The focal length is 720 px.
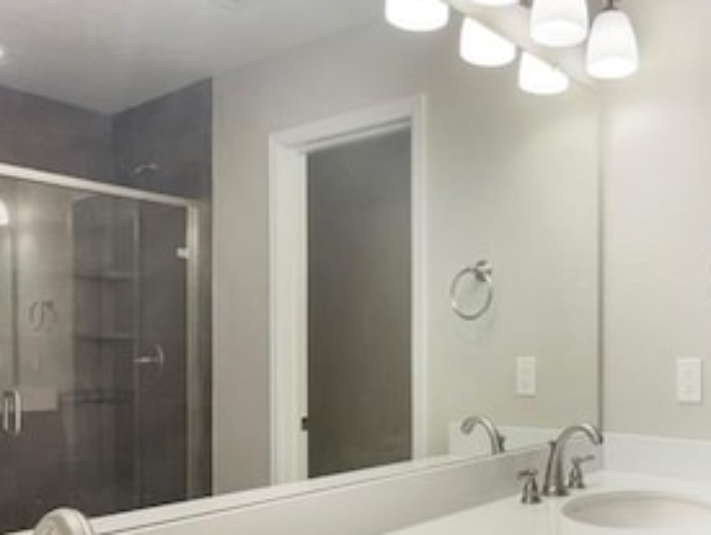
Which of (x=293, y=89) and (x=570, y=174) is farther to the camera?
(x=570, y=174)

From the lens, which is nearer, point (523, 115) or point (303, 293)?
point (303, 293)

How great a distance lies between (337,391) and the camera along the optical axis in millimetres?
1411

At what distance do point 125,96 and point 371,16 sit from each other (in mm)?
550

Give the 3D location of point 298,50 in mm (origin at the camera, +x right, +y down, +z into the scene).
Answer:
(-77, -366, 1423)

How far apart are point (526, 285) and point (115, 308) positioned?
3.41 feet

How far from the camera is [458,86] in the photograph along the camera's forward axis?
68.3 inches

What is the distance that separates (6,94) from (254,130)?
1.25 feet

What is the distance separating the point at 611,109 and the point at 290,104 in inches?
39.2

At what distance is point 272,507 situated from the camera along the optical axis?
1199 millimetres

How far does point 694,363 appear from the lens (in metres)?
1.68

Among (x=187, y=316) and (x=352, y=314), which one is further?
(x=352, y=314)

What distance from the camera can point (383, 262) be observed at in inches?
62.3

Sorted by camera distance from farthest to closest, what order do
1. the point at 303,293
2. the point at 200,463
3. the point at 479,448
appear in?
the point at 479,448
the point at 303,293
the point at 200,463

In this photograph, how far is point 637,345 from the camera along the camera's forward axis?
5.96ft

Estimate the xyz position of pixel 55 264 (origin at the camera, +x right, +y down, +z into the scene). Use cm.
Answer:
(-37, 1, 107)

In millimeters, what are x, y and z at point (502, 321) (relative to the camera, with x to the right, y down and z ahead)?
(370, 134, 1777)

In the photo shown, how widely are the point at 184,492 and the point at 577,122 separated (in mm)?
1425

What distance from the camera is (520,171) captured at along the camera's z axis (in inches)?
74.1

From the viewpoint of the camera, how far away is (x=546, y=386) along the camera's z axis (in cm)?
180

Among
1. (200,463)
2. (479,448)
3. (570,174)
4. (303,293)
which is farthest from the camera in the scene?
(570,174)

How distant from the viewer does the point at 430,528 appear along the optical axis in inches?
54.4

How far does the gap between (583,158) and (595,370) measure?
0.58m
